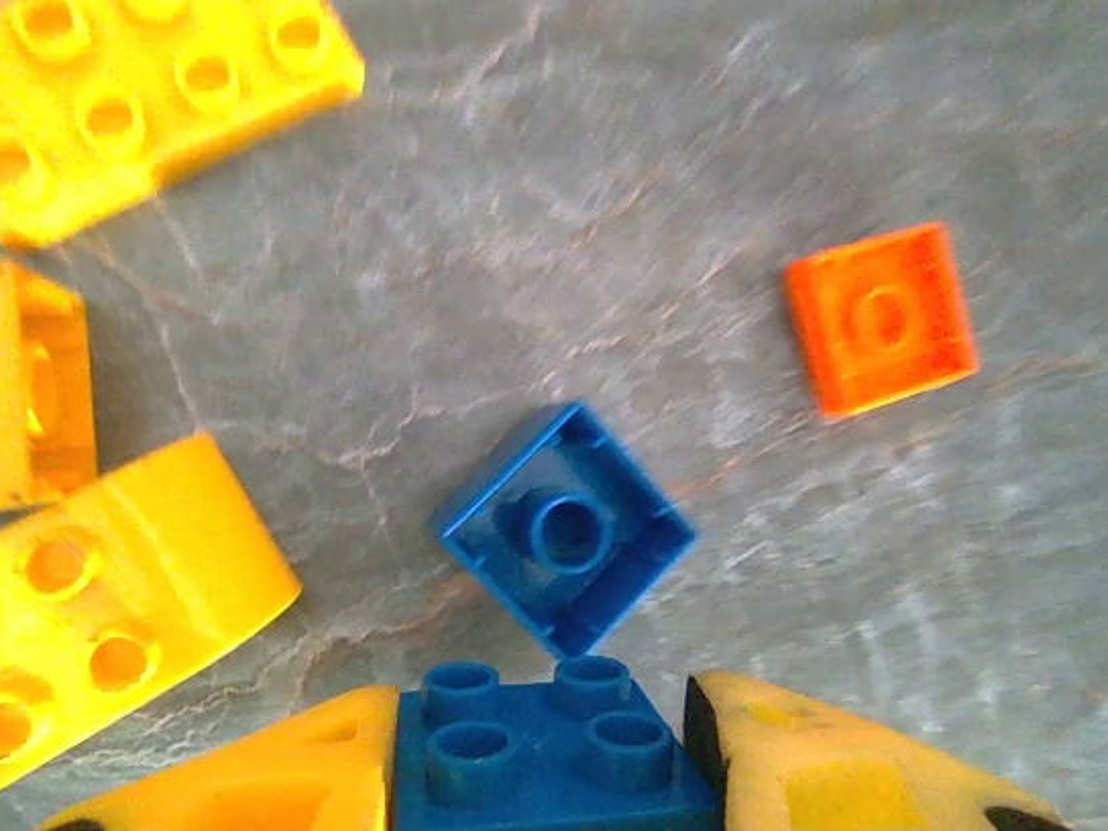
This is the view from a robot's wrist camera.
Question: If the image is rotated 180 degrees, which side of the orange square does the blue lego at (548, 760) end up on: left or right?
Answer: right

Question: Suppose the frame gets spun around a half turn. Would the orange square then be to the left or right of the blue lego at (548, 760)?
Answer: left

